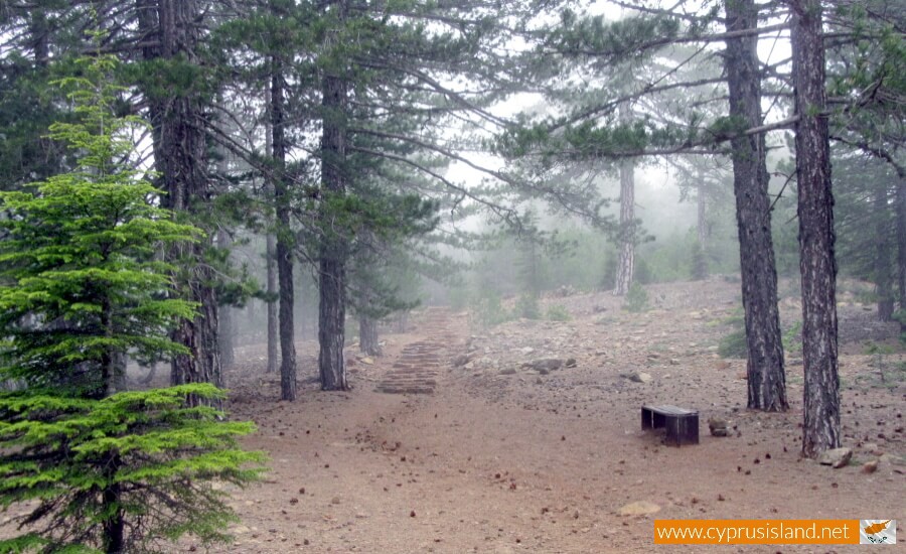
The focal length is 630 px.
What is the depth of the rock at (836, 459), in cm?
718.8
